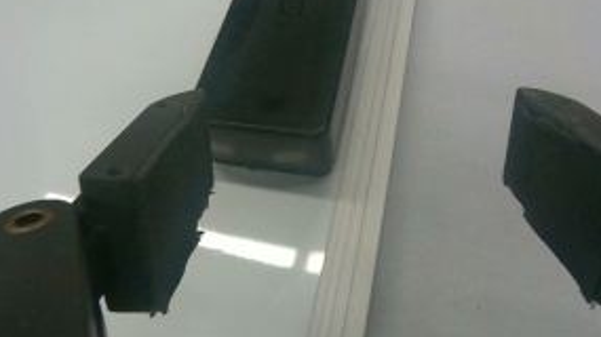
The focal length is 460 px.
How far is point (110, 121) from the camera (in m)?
0.194
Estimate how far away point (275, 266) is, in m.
0.157
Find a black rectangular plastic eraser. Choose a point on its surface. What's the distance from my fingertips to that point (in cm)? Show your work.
Where the fingertips would meet: at (362, 150), depth ≈ 11.2 cm
Black rectangular plastic eraser: at (292, 30), depth ≈ 17.3 cm
Ahead = object depth − fingertip depth = 17.3 − 11.2 = 6.1 cm
Right of the fingertips ≈ -2.2 cm
Down from the fingertips ≈ -4.2 cm
Distance = √(ahead² + right² + down²) = √(6.1² + (-2.2)² + (-4.2)²) = 7.7 cm
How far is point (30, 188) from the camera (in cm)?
18.0
